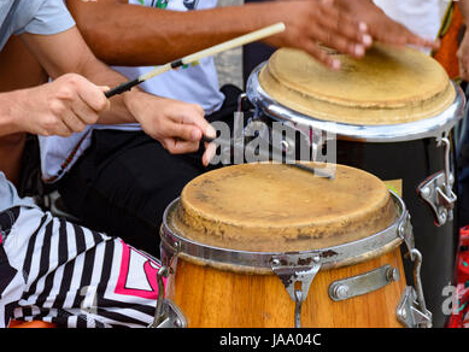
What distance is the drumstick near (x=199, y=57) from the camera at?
1.39m
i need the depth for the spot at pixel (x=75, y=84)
1.42m
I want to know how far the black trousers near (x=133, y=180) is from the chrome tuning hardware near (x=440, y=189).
0.45m
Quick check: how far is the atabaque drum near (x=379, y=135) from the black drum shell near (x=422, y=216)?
0.16m
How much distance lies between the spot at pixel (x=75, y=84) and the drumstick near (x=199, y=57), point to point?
0.16m
